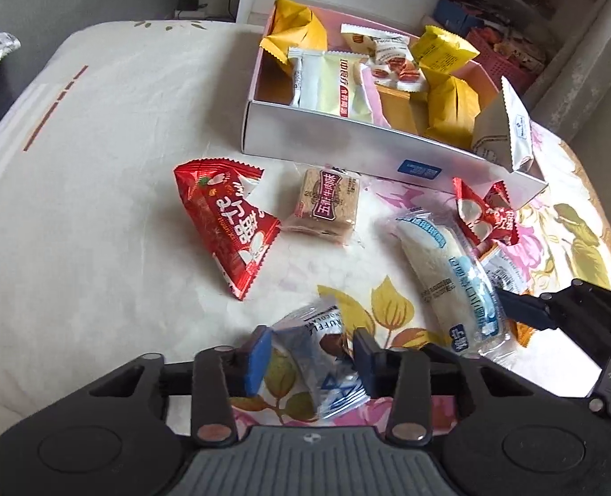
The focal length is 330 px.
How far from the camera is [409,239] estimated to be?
0.198m

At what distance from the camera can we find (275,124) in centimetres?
19.1

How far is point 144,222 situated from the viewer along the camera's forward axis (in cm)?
17.5

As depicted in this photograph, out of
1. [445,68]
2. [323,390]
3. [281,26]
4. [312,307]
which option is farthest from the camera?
[445,68]

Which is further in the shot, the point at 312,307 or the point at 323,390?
the point at 312,307

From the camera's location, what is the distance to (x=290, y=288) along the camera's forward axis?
0.179m

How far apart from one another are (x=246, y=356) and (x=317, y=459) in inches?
2.27

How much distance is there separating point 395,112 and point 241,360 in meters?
0.237

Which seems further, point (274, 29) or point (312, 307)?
point (274, 29)

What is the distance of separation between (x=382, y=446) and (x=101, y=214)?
188 millimetres

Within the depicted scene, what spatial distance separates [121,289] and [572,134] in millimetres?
1136

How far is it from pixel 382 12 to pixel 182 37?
3.357ft

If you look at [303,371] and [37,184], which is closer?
[303,371]

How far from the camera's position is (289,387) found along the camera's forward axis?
154mm

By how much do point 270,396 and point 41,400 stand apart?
4.84 inches

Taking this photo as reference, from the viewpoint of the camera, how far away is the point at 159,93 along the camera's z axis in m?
0.223

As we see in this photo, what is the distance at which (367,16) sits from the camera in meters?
0.973

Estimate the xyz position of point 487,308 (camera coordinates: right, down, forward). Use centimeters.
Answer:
(10.7, 3.5, 17.2)

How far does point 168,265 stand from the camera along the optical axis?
0.167 meters

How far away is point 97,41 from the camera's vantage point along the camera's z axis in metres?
0.243

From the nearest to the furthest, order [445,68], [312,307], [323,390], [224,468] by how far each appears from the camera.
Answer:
1. [224,468]
2. [323,390]
3. [312,307]
4. [445,68]

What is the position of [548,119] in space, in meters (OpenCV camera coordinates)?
(0.657, -0.358, 0.670)

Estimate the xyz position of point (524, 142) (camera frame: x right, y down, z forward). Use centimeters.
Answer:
(16.5, -8.1, 20.1)
